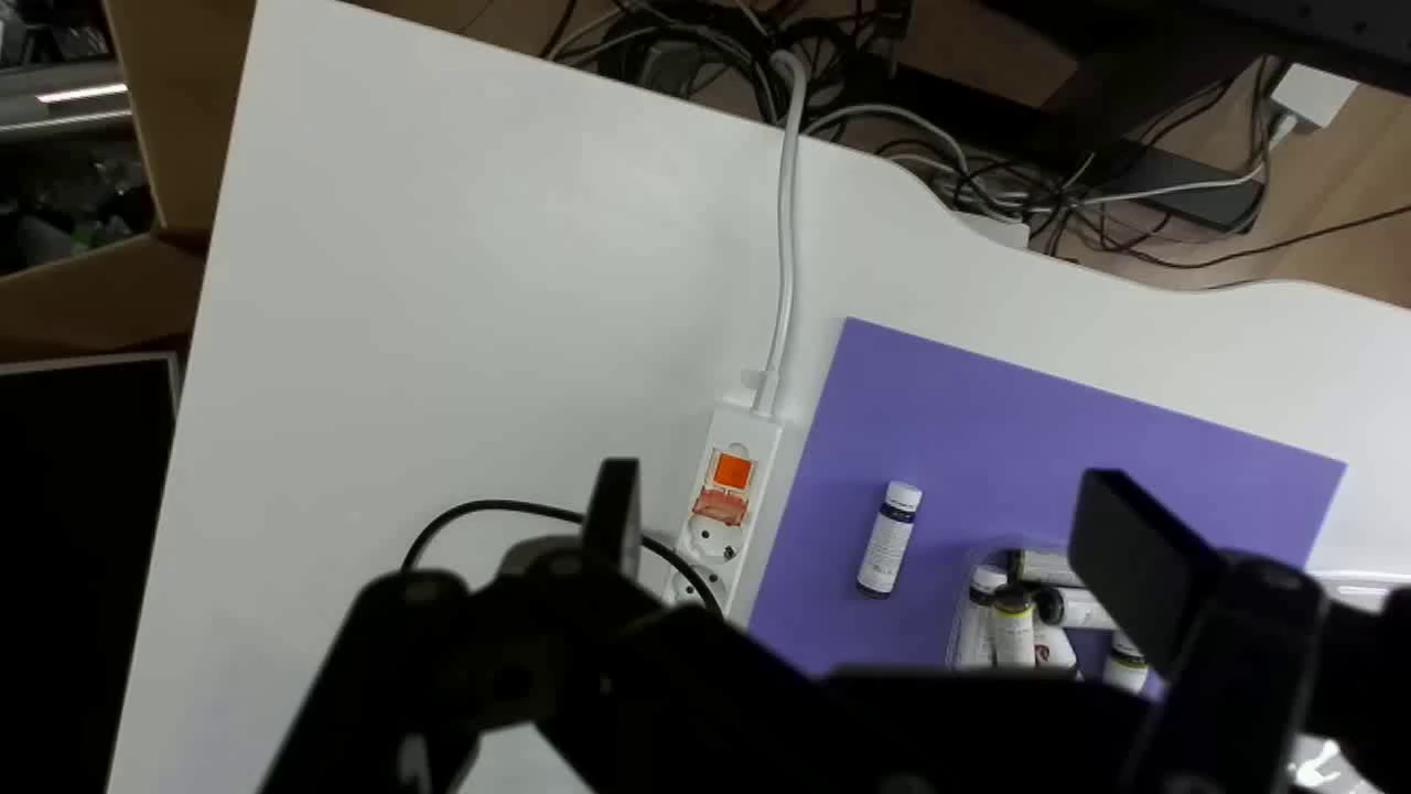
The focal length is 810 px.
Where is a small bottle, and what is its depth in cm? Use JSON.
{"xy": [889, 542], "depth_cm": 53.7}
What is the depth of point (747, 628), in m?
0.588
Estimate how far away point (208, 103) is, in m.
0.913
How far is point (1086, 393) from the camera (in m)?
0.527
